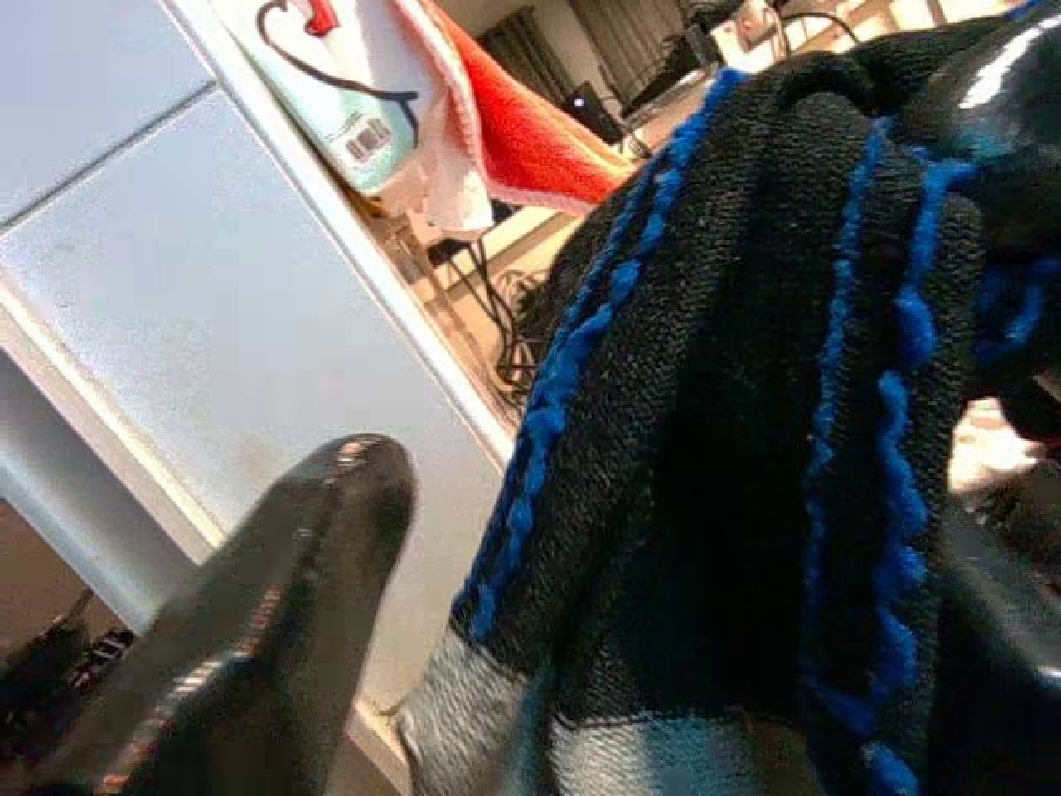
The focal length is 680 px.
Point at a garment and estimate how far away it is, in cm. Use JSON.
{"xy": [702, 589], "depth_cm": 7.5}
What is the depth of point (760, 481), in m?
0.069
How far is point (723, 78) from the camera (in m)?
0.074
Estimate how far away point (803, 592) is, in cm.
6.6
